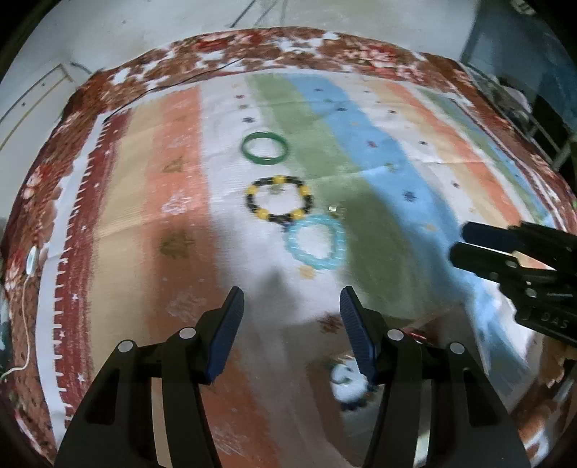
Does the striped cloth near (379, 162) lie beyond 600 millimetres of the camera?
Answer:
No.
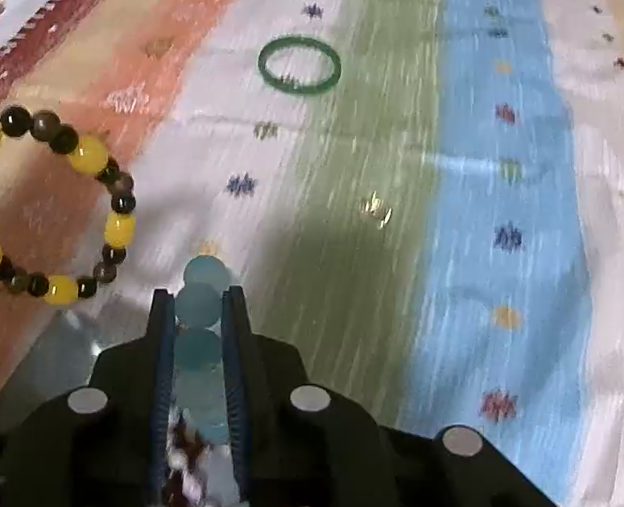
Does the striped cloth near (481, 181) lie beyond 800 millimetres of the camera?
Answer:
No.
